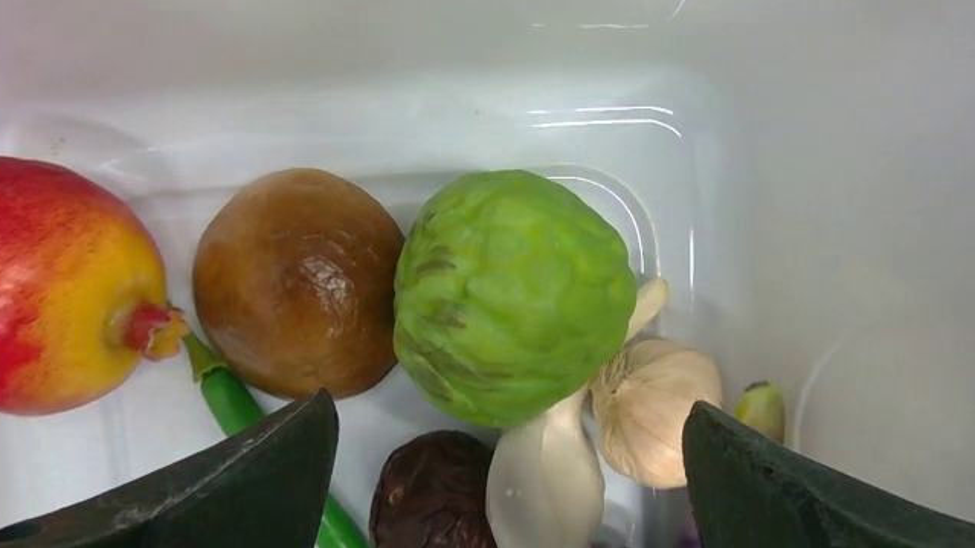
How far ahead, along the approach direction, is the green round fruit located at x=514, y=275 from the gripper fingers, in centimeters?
I'd say 3.5 cm.
